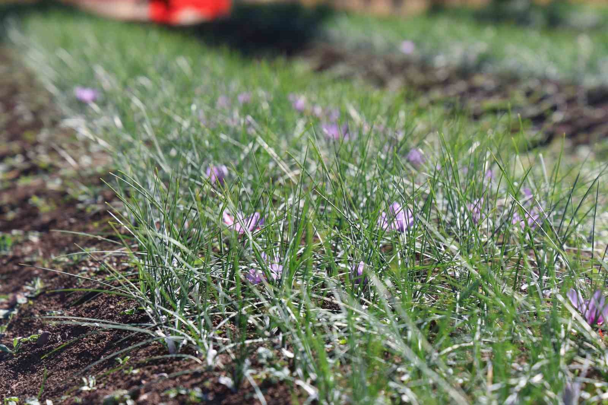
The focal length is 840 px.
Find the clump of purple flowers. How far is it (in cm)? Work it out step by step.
Position in the image: (243, 222)
Edge pixels: (223, 220), (263, 223)
Size in the image = sqrt((263 - 223)^2 + (223 - 220)^2) = 40 px
True size: about 6.0 cm
Depth = focal length * true size / size in the image = 840 * 6.0 / 40 = 126.0 cm
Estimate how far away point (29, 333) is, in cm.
129.9
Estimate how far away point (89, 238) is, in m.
1.492
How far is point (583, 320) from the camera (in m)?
1.118
